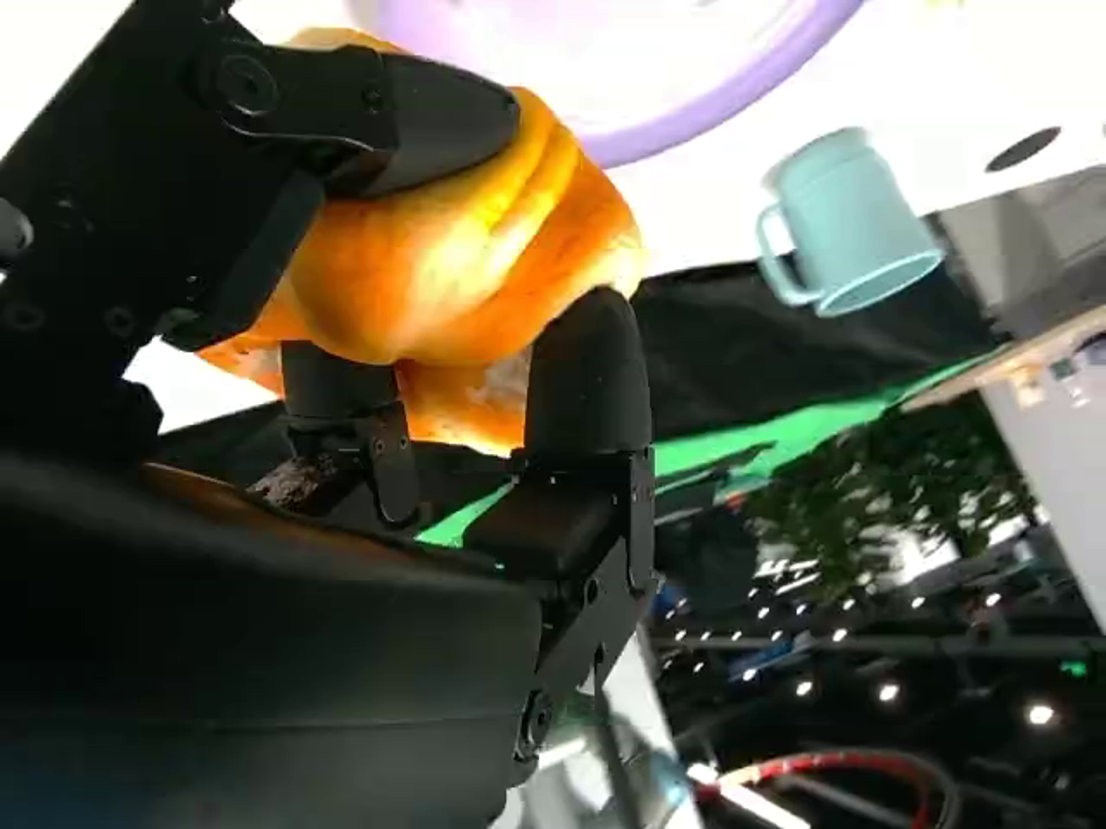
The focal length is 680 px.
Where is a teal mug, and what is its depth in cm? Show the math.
Pixel: (861, 242)
Edges: (763, 275), (897, 190)
Span in pixels = √((897 - 763)² + (275 - 190)²) = 159 px
True span ≈ 9.5 cm
Depth = focal length × true span / span in pixels = 680 × 9.5 / 159 = 40.6 cm
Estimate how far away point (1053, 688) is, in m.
4.409
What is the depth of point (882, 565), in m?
3.969
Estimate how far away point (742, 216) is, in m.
0.485
